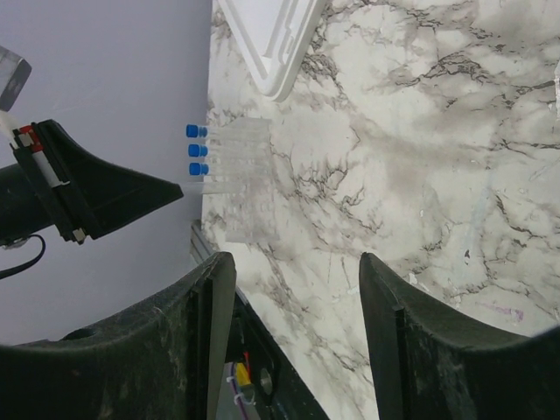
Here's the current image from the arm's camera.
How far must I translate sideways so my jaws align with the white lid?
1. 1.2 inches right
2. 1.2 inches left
2
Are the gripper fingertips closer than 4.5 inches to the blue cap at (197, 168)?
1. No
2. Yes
1
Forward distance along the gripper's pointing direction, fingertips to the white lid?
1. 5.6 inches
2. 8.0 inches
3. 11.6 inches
3
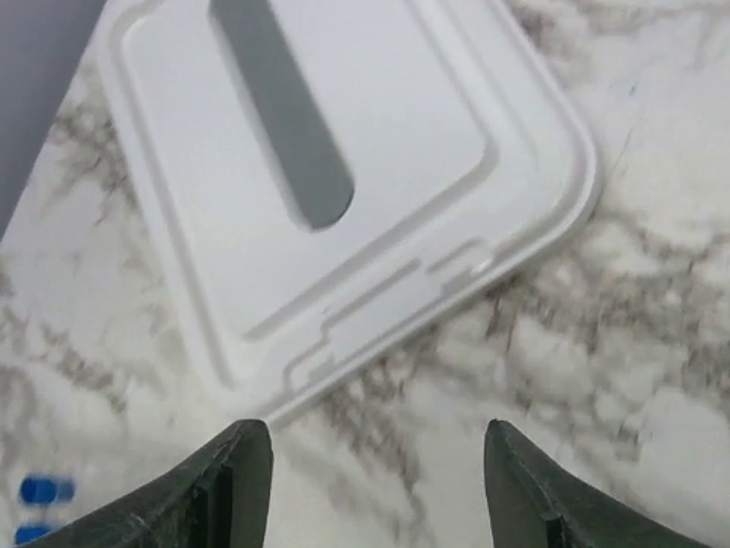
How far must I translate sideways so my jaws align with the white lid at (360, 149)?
0.4 inches left
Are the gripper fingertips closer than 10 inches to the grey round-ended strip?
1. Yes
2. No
1
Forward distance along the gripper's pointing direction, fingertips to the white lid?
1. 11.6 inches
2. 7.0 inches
2
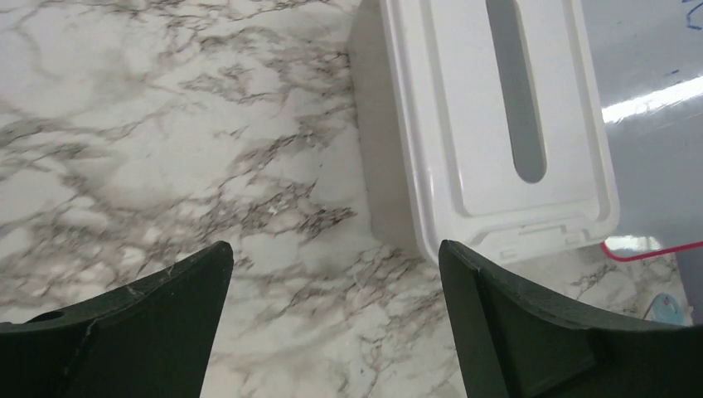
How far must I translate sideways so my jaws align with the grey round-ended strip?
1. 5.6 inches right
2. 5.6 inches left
1
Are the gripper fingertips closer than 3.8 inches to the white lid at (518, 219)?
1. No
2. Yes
1
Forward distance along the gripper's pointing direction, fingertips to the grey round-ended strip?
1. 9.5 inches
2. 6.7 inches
2
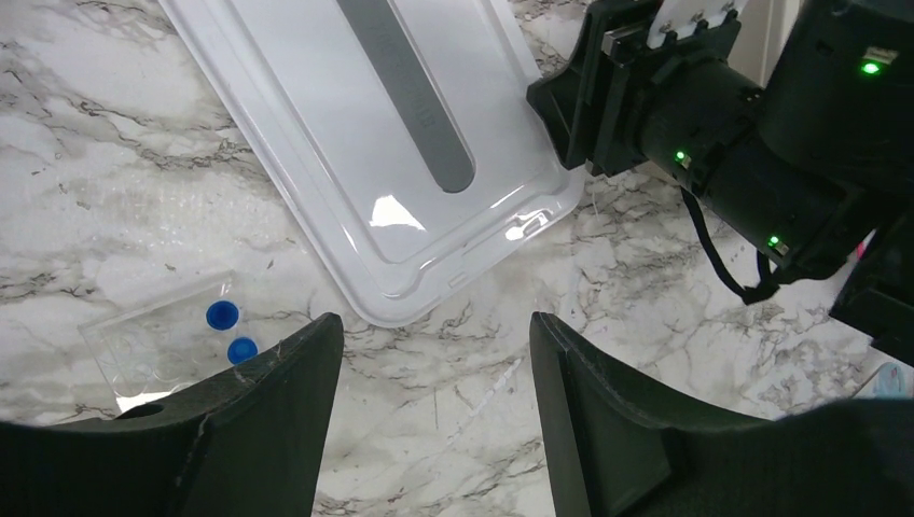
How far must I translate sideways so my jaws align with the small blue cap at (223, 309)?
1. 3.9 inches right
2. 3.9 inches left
2
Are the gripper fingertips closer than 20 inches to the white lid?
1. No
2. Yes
2
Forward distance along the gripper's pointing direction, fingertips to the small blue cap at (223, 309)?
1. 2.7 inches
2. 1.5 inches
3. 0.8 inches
2
